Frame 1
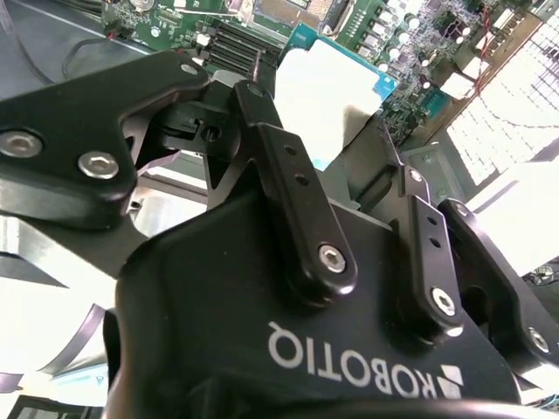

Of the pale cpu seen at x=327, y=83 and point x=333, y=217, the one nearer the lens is point x=333, y=217.
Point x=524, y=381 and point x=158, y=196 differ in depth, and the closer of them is point x=524, y=381.
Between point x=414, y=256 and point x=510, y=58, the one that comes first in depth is point x=414, y=256.
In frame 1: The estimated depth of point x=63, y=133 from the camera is 6 cm.
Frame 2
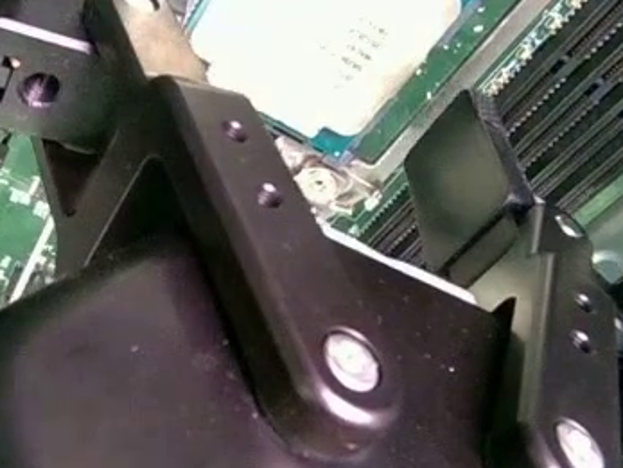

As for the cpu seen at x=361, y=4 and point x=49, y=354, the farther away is the cpu seen at x=361, y=4.
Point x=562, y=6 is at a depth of 15 cm.
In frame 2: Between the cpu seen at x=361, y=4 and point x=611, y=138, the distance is 7 cm.
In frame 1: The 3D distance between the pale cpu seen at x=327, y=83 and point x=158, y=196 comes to 33 cm.
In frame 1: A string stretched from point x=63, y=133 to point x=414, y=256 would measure 7 cm.
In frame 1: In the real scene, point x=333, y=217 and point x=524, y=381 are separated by 6 cm, point to point.
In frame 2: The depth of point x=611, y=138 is 17 cm.
